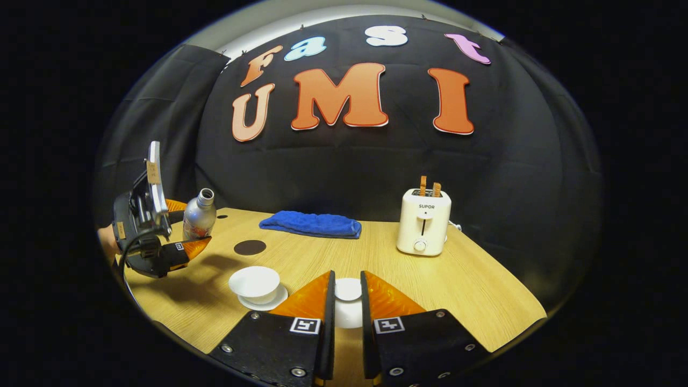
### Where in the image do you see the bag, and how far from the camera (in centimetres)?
I can't tell, because I don't see any bag.

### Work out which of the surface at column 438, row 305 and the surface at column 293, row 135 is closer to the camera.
It looks like the surface at column 438, row 305 is nearer.

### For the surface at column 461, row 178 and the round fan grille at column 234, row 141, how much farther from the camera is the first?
The camera can't see the round fan grille from here.

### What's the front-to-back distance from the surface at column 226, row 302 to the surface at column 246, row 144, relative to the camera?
My estimate is 52.7 cm.

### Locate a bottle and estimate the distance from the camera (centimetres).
column 199, row 215, 21.4 cm

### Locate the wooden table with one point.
column 473, row 295

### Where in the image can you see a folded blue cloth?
column 312, row 222

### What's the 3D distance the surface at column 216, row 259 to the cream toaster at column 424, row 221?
Straight line: 53.5 cm.

